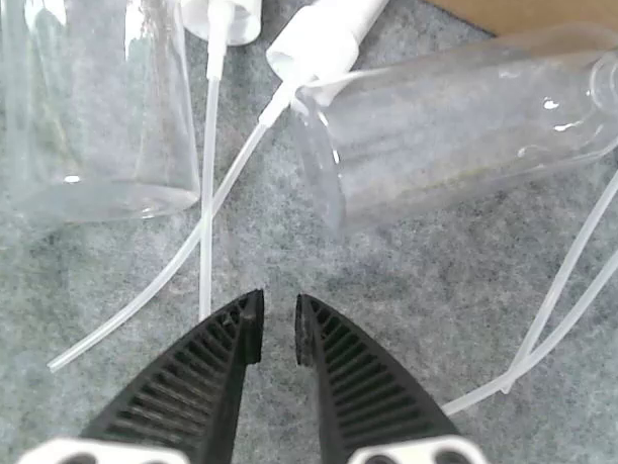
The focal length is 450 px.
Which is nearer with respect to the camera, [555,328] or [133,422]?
[133,422]

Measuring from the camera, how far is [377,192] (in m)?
0.15

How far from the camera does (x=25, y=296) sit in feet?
0.51

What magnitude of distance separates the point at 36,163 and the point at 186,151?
4.4cm

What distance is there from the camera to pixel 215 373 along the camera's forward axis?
0.339 feet

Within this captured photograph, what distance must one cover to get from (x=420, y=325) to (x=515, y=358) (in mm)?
38

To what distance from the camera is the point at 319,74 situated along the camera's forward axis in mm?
156

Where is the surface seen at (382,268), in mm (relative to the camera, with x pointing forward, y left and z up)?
(169, -28, -14)

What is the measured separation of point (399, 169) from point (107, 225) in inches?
4.03

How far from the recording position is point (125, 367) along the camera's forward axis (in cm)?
15.6

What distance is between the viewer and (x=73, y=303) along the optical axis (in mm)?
156

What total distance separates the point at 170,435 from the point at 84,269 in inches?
3.63

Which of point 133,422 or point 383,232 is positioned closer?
point 133,422

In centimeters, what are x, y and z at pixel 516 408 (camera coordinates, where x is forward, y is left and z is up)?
(16.7, -7.6, -6.5)

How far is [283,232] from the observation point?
0.542 ft

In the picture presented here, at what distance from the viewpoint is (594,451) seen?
16.7 centimetres

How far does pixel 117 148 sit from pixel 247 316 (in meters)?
0.07

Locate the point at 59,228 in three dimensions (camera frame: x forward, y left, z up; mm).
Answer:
(158, 86, 1)

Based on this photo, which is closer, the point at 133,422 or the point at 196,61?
the point at 133,422

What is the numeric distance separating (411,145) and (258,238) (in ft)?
0.20

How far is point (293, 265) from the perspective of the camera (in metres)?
0.17
